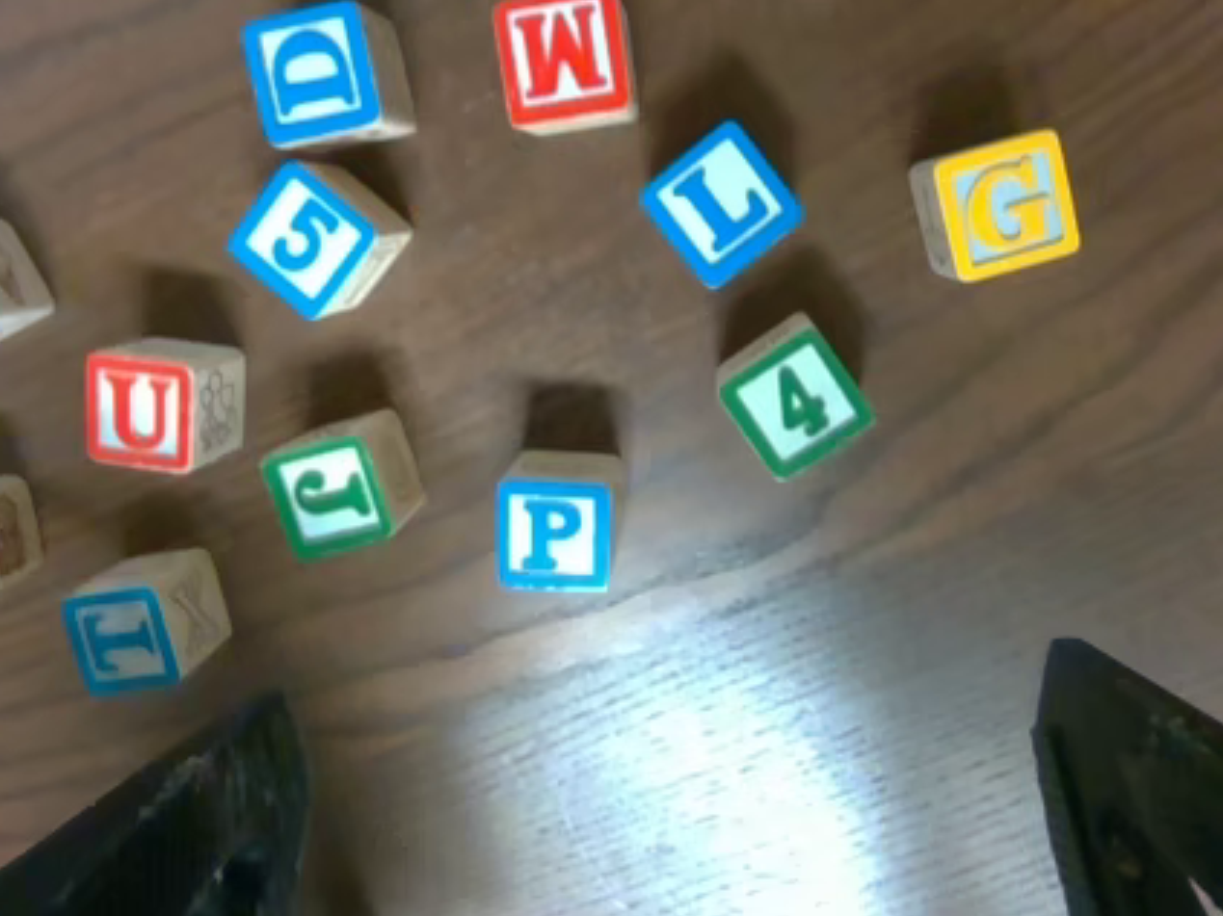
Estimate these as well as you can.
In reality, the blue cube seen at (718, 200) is 30 mm wide.
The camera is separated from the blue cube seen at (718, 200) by 229 mm.
